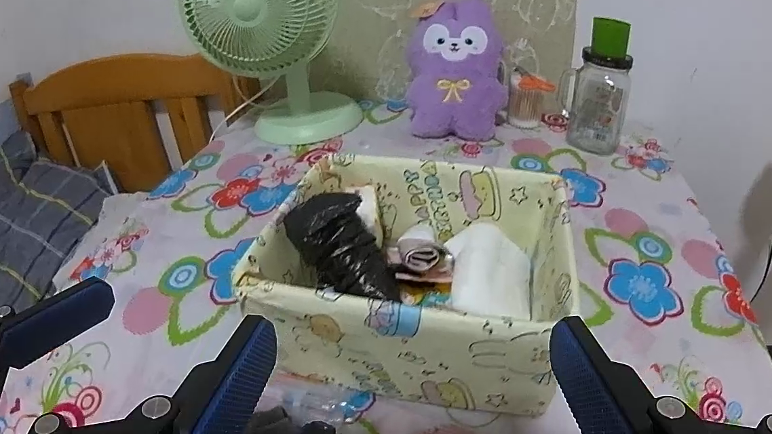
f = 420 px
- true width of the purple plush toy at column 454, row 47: 0.122m
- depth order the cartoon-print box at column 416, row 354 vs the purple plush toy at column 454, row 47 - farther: The purple plush toy
